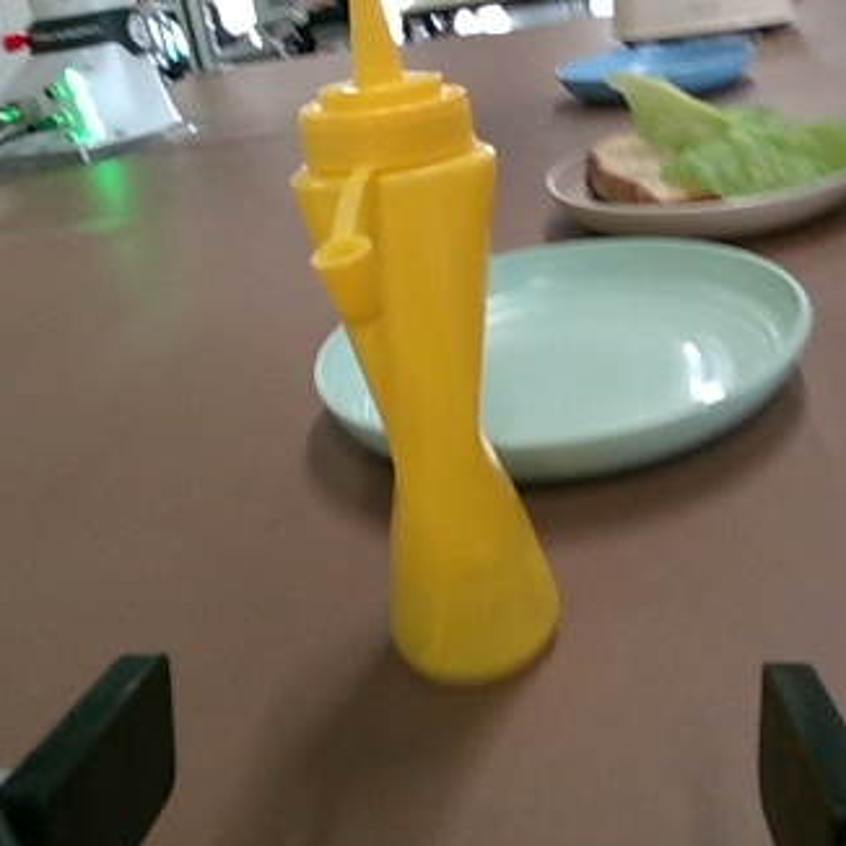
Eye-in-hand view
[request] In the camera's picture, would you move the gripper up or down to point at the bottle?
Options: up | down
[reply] up
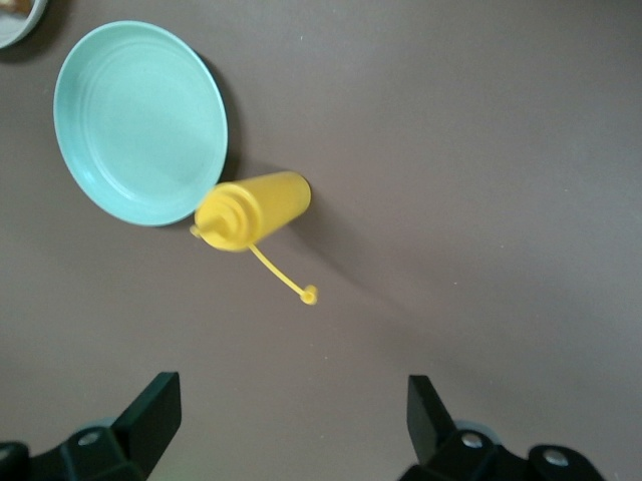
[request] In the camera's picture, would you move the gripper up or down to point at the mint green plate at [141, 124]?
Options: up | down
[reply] up
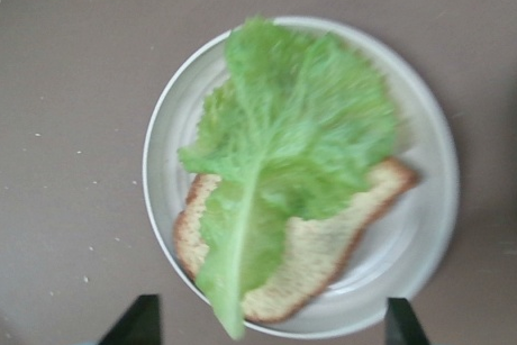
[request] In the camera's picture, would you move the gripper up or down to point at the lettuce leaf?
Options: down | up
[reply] up
